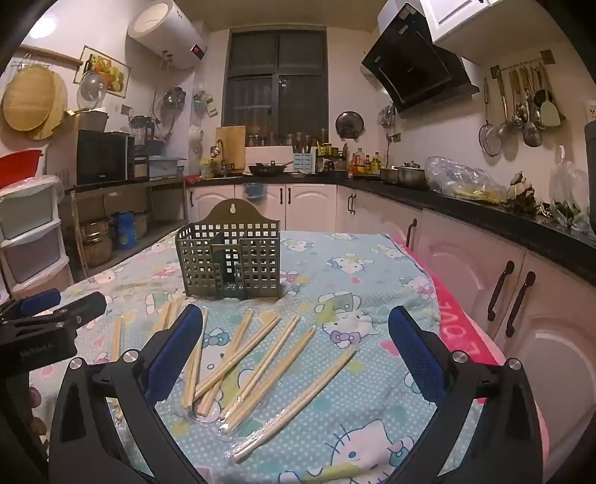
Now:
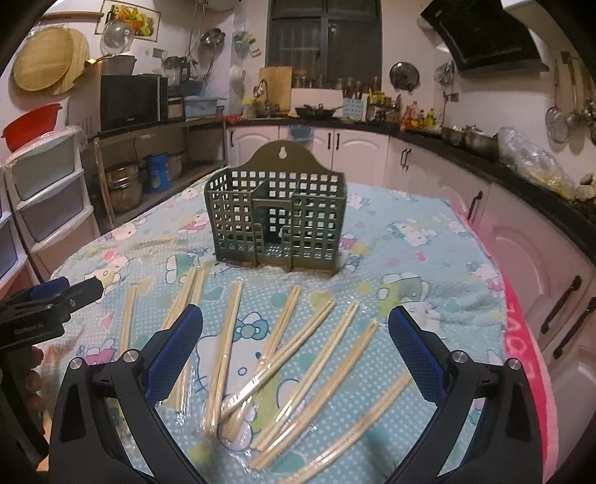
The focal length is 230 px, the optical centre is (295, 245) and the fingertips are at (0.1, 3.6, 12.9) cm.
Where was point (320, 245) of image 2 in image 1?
[265, 277]
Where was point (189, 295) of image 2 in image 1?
[166, 320]
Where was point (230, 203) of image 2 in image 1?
[194, 249]
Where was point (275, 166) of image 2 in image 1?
[227, 219]
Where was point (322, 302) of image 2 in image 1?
[269, 318]
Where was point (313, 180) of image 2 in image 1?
[257, 228]
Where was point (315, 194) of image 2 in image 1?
[259, 238]
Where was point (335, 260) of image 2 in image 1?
[279, 289]
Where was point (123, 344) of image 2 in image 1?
[115, 355]
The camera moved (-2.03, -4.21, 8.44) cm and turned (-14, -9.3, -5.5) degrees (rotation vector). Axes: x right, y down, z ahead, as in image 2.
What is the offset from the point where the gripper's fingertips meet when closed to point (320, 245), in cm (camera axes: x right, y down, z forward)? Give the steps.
Match in image 1: (265, 277)
Lens distortion: small
Without the rotation = (265, 277) rotated by (14, 9.3, 5.5) degrees = (302, 219)
Shift in y = 219 - 245 = -26 px
Pixels from centre = 219 - 245 = -26 px
Depth = (focal length * move down - pixels from centre * move ahead) / shift = (230 * (-4.21) - (-26) * 8.44) / (-26) = (-968.3 - (-219.44)) / (-26) = -748.86 / (-26) = 28.8 cm
Right of the camera = (x - centre x) * depth / focal length = (320 - 295) * 28.8 / 230 = 3.1 cm
Down from the camera = (y - centre y) * depth / focal length = (245 - 245) * 28.8 / 230 = 0.0 cm
From the fingertips = (right, down, depth) - fingertips = (3.1, 0.0, 28.8) - (0.1, 3.6, 12.9) = (3.0, -3.6, 15.9) cm
Would closing now pinch that exact spot? no
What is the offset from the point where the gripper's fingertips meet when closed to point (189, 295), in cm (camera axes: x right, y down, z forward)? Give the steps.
Match in image 1: (166, 320)
Lens distortion: too large to triangulate
Depth by eye: about 25.8 cm
Right of the camera: about -13.2 cm
Down from the camera: about 6.2 cm
From the fingertips = (right, down, depth) - fingertips = (-13.2, 6.2, 25.8) - (0.1, 3.6, 12.9) = (-13.3, 2.6, 12.9) cm
Would closing now pinch that exact spot? no
